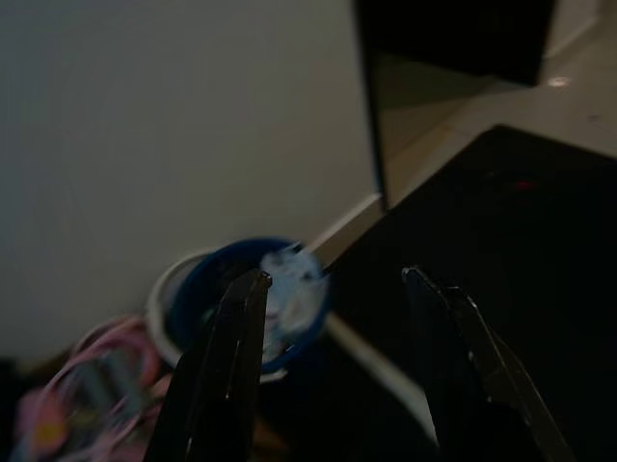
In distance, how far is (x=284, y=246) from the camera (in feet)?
2.618

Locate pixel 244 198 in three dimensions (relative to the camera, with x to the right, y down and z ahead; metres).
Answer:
(-0.145, -0.066, 0.828)

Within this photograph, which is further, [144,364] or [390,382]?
[390,382]

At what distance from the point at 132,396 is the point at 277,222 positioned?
0.470 meters

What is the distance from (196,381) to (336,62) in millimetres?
848

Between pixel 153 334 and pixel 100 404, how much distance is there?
122 mm

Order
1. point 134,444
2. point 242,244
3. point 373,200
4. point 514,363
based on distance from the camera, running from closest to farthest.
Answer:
point 514,363 → point 134,444 → point 242,244 → point 373,200

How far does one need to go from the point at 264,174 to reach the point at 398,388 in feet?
1.740

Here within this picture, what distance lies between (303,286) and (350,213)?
1.318ft

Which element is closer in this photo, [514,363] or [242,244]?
[514,363]

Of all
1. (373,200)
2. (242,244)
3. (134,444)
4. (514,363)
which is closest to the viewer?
(514,363)

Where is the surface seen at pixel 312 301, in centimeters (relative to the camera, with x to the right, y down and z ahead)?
(-0.1, 12.7, 70.3)

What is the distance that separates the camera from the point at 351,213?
1.078 m

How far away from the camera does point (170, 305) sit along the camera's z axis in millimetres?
734

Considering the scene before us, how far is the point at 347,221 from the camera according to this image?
3.500ft

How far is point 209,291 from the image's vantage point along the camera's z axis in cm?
77.3

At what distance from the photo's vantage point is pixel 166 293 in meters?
0.739

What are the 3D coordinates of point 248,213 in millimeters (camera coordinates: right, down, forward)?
(-140, -37, 851)

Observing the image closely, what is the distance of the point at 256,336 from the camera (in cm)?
8.7

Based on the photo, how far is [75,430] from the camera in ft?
1.779

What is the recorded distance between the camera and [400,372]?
33.34 inches

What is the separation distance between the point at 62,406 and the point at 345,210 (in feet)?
2.420

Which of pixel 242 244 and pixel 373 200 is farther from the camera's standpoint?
pixel 373 200
